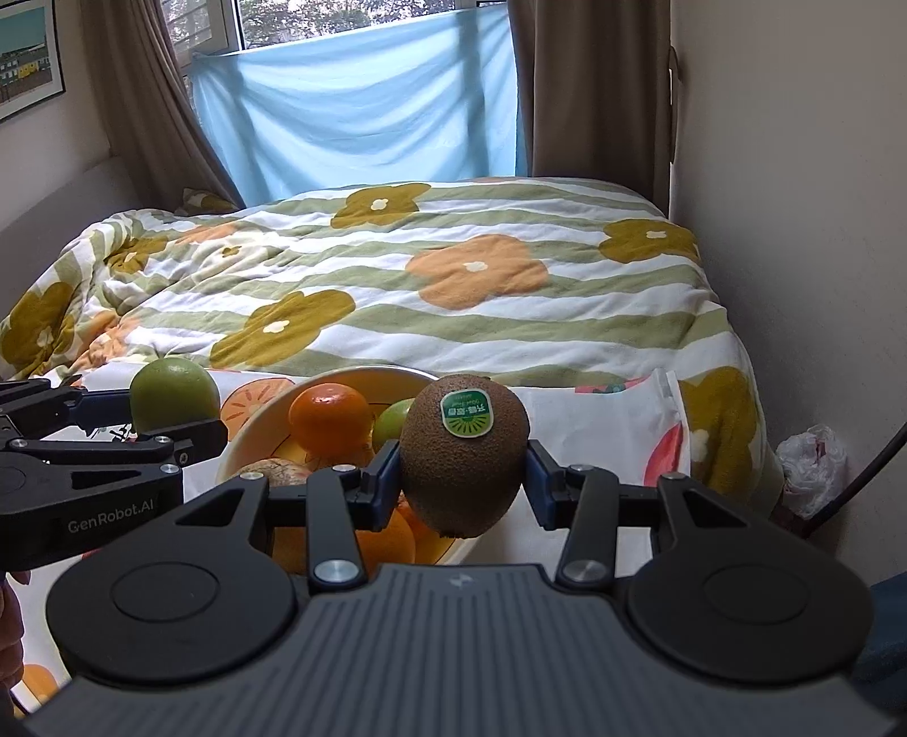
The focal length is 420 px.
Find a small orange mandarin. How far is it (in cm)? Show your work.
Location: (329, 418)
Edges: (330, 383), (330, 457)
Apparent size = 457 − 383 = 74 px
Real size ≈ 5.3 cm
Depth = focal length × real size ÷ apparent size = 420 × 5.3 ÷ 74 = 30.1 cm
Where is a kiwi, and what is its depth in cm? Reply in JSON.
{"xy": [461, 485], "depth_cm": 11.7}
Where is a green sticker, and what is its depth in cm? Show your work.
Location: (467, 415)
Edges: (442, 417), (492, 410)
Apparent size = √((492 − 442)² + (417 − 410)²) = 50 px
Real size ≈ 1.5 cm
Depth = focal length × real size ÷ apparent size = 420 × 1.5 ÷ 50 = 12.6 cm
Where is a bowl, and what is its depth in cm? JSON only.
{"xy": [262, 436], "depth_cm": 30.3}
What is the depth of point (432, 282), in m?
0.821
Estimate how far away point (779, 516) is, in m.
0.514
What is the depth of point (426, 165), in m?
1.480
